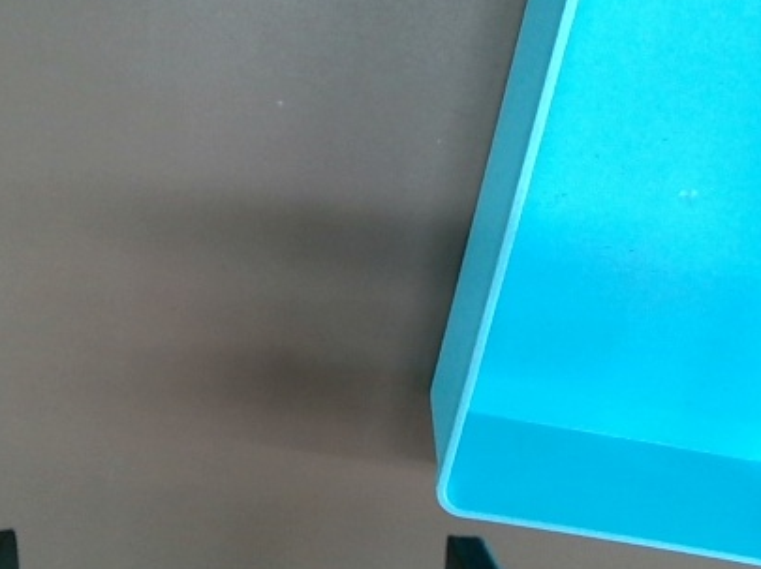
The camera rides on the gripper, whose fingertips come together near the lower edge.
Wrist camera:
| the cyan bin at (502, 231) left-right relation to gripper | Right |
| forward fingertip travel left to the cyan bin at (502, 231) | 16 cm |
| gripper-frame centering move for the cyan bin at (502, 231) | Right 11 cm; up 7 cm |
